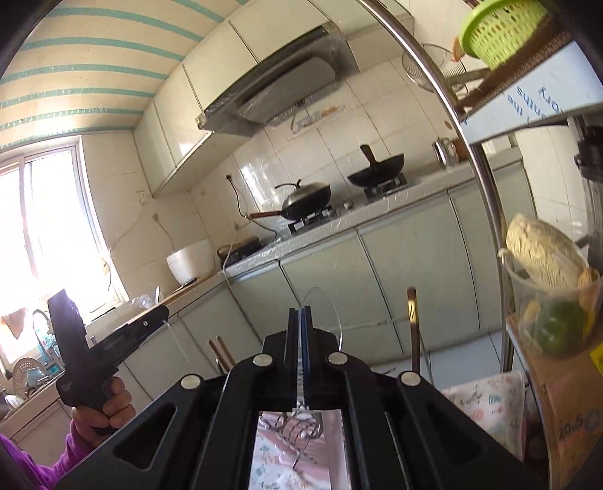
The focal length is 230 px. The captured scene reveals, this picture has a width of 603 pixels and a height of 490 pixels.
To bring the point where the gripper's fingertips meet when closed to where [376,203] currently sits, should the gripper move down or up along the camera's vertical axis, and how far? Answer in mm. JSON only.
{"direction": "up", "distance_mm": 231}

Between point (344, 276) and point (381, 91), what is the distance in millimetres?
1124

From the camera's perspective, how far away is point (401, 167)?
961mm

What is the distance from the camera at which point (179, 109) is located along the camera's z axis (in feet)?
3.860

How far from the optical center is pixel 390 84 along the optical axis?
1.035 metres

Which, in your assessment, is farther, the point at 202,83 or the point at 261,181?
the point at 261,181

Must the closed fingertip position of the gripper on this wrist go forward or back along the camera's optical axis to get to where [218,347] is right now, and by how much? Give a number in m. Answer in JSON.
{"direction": "forward", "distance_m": 0.190}

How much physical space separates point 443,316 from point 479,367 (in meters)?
0.302

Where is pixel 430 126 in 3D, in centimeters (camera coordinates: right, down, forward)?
(75.7, -75.9, 104.2)

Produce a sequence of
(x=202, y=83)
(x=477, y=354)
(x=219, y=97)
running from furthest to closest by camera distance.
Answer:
1. (x=202, y=83)
2. (x=219, y=97)
3. (x=477, y=354)

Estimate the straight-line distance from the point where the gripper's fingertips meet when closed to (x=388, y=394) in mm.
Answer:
72

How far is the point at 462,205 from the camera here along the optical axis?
0.682 m

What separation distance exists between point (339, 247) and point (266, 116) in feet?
3.287

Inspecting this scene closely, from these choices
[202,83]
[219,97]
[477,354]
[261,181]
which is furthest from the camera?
[261,181]

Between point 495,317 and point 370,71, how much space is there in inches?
59.32

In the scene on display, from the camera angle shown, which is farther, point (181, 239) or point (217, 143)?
point (181, 239)

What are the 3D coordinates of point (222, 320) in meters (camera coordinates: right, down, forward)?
(-0.404, 0.333, 1.128)

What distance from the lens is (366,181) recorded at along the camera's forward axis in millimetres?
1016

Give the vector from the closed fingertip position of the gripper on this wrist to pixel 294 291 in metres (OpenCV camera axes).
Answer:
(-0.026, 0.129, 0.957)

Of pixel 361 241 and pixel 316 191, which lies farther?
pixel 316 191

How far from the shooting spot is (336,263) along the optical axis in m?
0.960

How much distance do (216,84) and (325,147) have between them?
2.605 feet

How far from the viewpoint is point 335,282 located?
3.241 feet

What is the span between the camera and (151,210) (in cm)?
149.0

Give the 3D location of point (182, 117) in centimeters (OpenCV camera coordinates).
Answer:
(-77.7, -91.6, 118.7)

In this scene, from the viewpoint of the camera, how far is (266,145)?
4.841 feet

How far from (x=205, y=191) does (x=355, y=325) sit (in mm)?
1576
